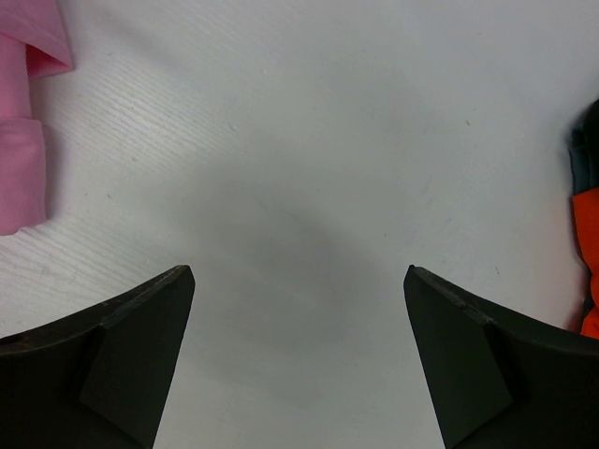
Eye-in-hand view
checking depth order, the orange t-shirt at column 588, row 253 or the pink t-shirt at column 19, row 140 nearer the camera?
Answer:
The pink t-shirt is the nearer one.
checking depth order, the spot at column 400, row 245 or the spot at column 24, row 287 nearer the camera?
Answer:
The spot at column 24, row 287 is the nearer one.
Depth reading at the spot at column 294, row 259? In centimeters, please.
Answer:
The spot at column 294, row 259 sits about 24.6 centimetres away.
